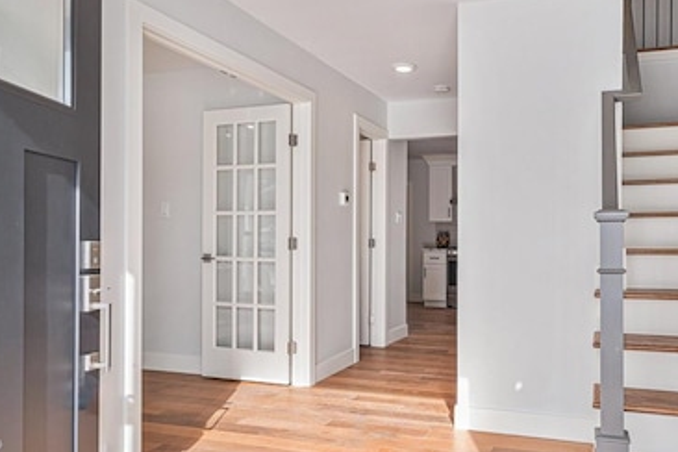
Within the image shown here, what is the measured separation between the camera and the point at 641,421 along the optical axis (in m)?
2.10

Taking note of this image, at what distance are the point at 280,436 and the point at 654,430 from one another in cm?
186

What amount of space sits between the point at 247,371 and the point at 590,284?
2.59 metres

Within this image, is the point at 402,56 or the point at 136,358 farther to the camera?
the point at 402,56

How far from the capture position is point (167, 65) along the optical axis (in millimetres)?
4610

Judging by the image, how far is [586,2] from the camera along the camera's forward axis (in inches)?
116

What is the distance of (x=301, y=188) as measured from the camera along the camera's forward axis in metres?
4.17

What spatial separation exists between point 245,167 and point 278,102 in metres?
0.54

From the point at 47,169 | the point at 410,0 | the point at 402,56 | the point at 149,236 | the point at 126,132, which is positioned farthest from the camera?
the point at 149,236

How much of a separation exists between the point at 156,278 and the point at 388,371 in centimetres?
198

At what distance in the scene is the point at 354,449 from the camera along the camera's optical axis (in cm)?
286

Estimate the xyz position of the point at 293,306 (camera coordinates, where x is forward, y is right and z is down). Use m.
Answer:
(4.17, -0.30, 0.58)

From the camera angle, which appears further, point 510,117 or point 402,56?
point 402,56

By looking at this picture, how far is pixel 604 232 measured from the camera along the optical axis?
6.58 feet

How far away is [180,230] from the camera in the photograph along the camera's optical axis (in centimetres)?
479

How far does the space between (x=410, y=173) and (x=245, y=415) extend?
246 inches

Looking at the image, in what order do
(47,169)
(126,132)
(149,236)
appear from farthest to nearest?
(149,236) > (126,132) > (47,169)

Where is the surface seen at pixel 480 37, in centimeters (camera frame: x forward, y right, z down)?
(318, 79, -103)

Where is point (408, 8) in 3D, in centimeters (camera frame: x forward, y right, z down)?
(328, 40, -121)

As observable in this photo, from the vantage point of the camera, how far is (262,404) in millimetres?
3719

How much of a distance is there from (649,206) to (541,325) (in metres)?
1.00

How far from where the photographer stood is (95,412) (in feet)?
6.56
